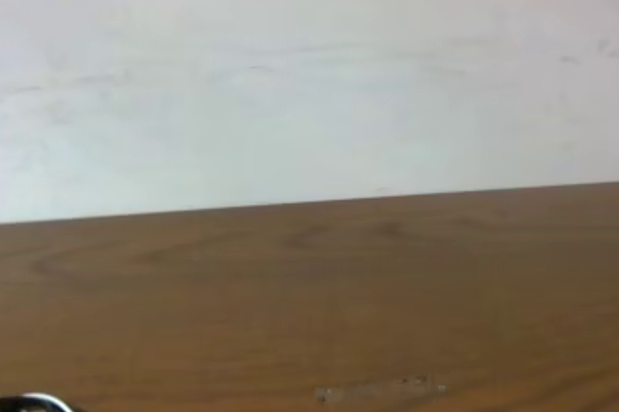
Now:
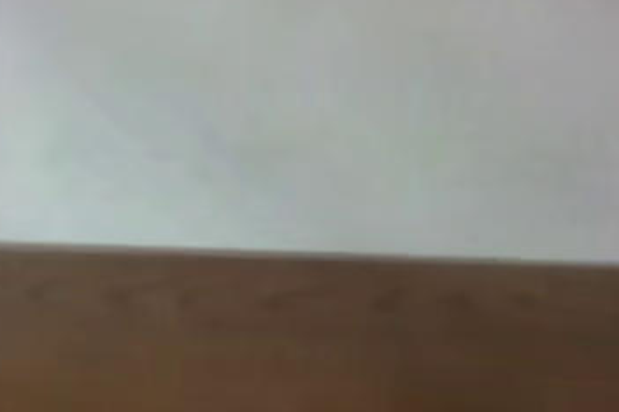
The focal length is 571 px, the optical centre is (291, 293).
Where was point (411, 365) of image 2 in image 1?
[334, 296]
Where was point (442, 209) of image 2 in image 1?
[356, 131]
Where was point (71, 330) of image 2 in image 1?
out of view
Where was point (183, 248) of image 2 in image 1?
[45, 215]
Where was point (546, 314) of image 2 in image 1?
[494, 232]
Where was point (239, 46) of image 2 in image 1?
out of view
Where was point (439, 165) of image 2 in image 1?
[345, 72]
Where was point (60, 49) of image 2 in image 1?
out of view
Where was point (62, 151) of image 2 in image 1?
out of view
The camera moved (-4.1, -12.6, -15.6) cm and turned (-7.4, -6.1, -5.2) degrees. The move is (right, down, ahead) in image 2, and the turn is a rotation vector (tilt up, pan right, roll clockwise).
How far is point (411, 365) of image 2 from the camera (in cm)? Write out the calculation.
Match in image 1: (334, 296)
Lens distortion: small
Without the rotation = (334, 296) rotated by (7.4, 6.1, 5.2) degrees = (399, 228)
Disparity in y = 228 - 365 = -137 px
Pixels from centre = 228 - 293 = -65 px
Depth = (focal length * move down - pixels from centre * move ahead) / disparity = (571 * (-12.6) - (-65) * (-15.6)) / (-137) = (-7194.6 - 1014) / (-137) = -8208.6 / (-137) = 59.9 cm
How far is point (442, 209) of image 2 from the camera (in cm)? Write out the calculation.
Match in image 1: (356, 131)
Lens distortion: small
Without the rotation = (356, 131) rotated by (7.4, 6.1, 5.2) degrees = (442, 54)
Disparity in y = 54 - 209 = -155 px
Pixels from centre = 54 - 293 = -239 px
Depth = (focal length * move down - pixels from centre * move ahead) / disparity = (571 * (-12.6) - (-239) * (-15.6)) / (-155) = (-7194.6 - 3728.4) / (-155) = -10923 / (-155) = 70.5 cm
